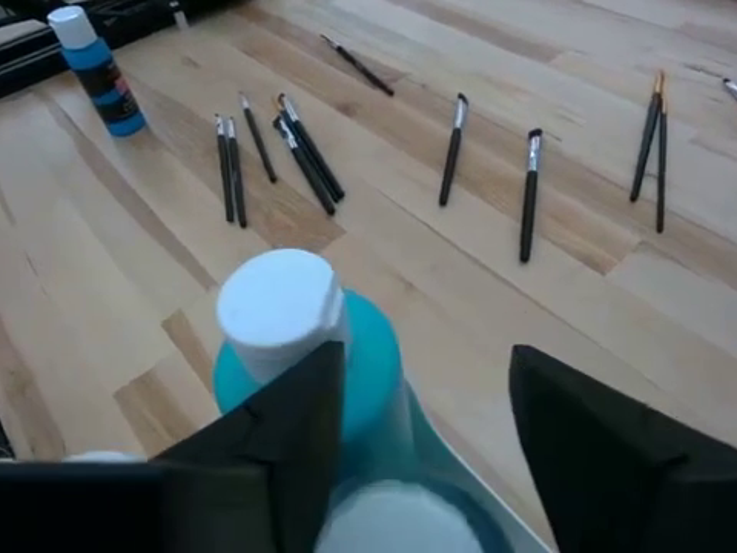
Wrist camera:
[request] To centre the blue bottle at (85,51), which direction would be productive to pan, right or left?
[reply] left
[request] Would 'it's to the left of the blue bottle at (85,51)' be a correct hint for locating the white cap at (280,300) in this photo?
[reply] no
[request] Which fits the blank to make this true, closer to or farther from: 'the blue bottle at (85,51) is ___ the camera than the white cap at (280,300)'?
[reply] farther from
